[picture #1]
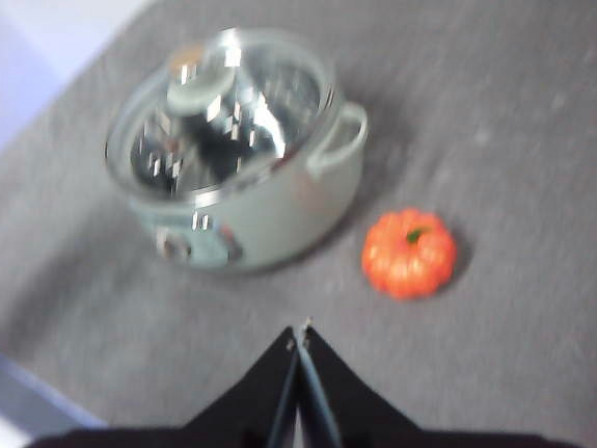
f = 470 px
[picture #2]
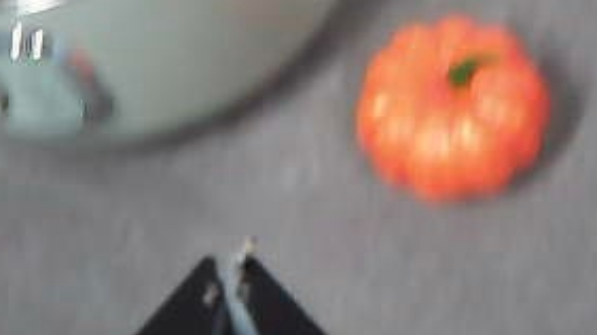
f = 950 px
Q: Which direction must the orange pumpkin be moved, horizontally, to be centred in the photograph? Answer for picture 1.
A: left
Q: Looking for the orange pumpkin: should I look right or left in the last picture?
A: right
